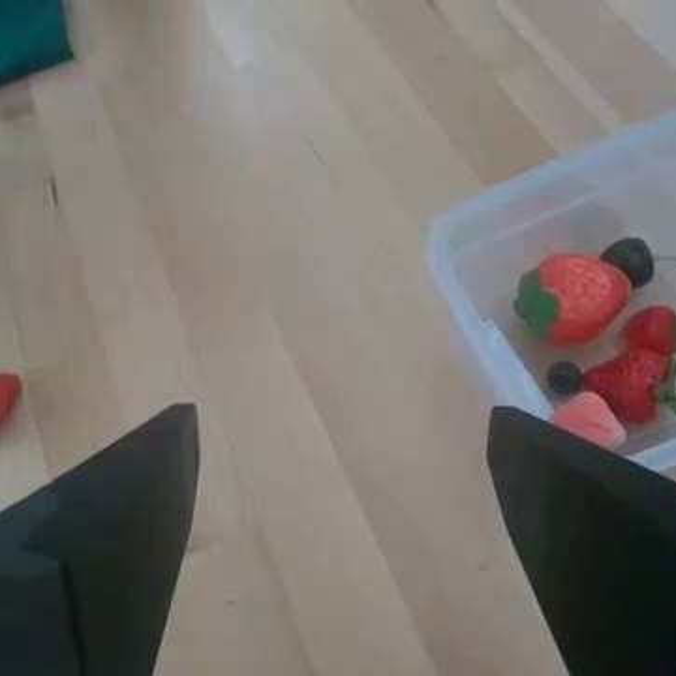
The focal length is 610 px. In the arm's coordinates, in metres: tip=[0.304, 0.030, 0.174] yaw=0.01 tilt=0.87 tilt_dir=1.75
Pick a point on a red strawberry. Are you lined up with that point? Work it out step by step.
Red strawberry: pixel (575, 291)
Going straight down, the gripper lands at: (405, 572)
Error right in the picture ≈ 0.088 m
Error up in the picture ≈ 0.112 m
Picture right, in the arm's axes = (cos(yaw), sin(yaw)) = (cos(0.01), sin(0.01)) = (1.000, 0.010)
Picture up, in the arm's axes = (-sin(yaw), cos(yaw)) = (-0.010, 1.000)
Move = error right × picture right + error up × picture up = 0.088 × (1.000, 0.010) + 0.112 × (-0.010, 1.000) = (0.087, 0.113) m
Target = tip + move = (0.304, 0.030) + (0.087, 0.113) = (0.391, 0.143) m
Length of the move = √(0.087² + 0.113²) = 0.143 m
Lined up (within 0.02 m)? 0.143 ≥ 0.02, so no
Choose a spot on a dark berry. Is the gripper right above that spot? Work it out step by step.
Dark berry: pixel (564, 378)
Going straight down, the gripper lands at: (405, 572)
Error right in the picture ≈ 0.084 m
Error up in the picture ≈ 0.085 m
Picture right, in the arm's axes = (cos(yaw), sin(yaw)) = (cos(0.01), sin(0.01)) = (1.000, 0.010)
Picture up, in the arm's axes = (-sin(yaw), cos(yaw)) = (-0.010, 1.000)
Move = error right × picture right + error up × picture up = 0.084 × (1.000, 0.010) + 0.085 × (-0.010, 1.000) = (0.083, 0.086) m
Target = tip + move = (0.304, 0.030) + (0.083, 0.086) = (0.387, 0.116) m
Length of the move = √(0.083² + 0.086²) = 0.120 m
Lined up (within 0.02 m)? 0.120 ≥ 0.02, so no
